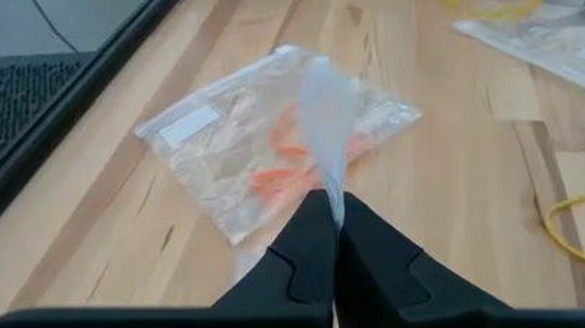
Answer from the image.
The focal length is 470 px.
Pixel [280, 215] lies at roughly 11.5 inches from the camera.
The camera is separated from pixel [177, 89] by 15.8 inches.
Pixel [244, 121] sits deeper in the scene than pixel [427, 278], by 11.5 inches.
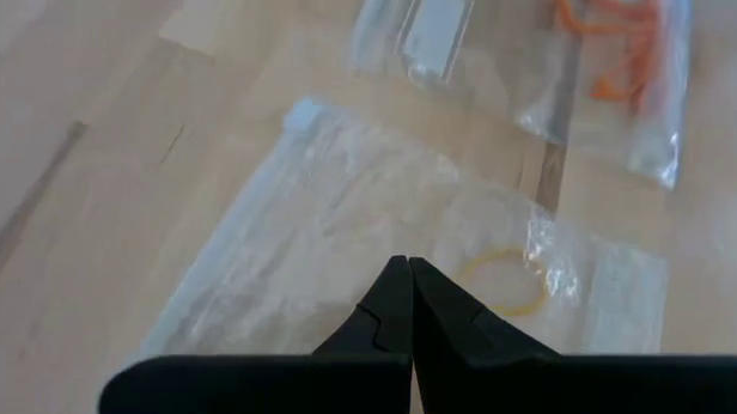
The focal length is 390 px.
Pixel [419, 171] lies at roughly 6.0 inches from the camera.
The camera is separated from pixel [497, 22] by 7.5 inches.
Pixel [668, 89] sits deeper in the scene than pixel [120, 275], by 2.8 inches.
